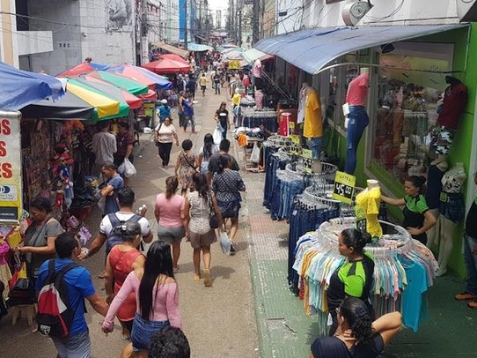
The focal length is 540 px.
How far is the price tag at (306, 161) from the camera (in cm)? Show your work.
Endpoints: (306, 149), (307, 173)
Real size: about 39.2 cm
Apparent size = sqrt((307 - 306)^2 + (173 - 149)^2) = 24 px
Depth = focal length * real size / apparent size = 540 * 39.2 / 24 = 882.0 cm
